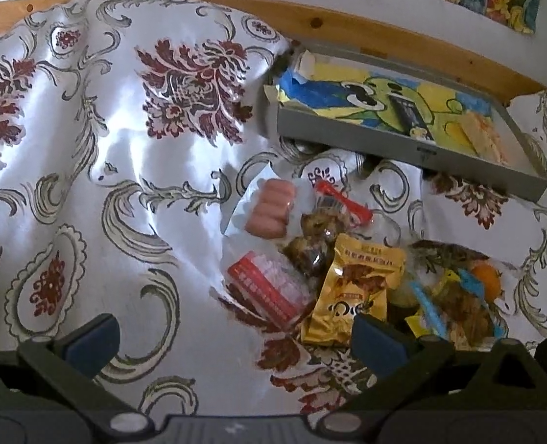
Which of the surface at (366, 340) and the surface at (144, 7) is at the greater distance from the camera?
surface at (144, 7)
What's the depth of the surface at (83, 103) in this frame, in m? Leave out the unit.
0.292
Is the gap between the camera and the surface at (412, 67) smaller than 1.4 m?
Yes
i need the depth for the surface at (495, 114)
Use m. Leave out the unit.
0.514
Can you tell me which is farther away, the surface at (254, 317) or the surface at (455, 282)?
surface at (455, 282)
